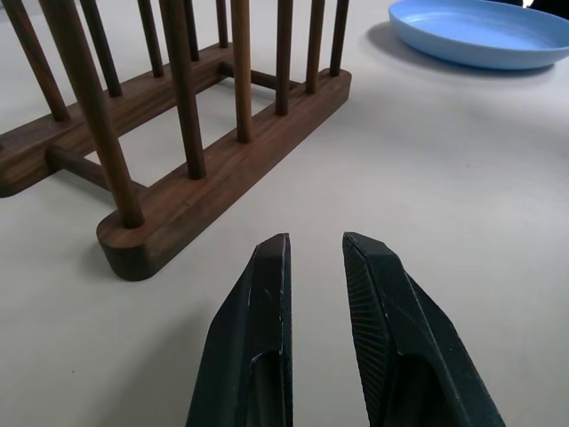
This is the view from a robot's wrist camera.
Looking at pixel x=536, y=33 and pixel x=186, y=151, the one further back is pixel x=536, y=33.
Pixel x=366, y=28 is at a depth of 39.9 cm.
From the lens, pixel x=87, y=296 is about 13.7 cm away.
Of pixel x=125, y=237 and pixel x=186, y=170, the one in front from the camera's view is pixel x=125, y=237.
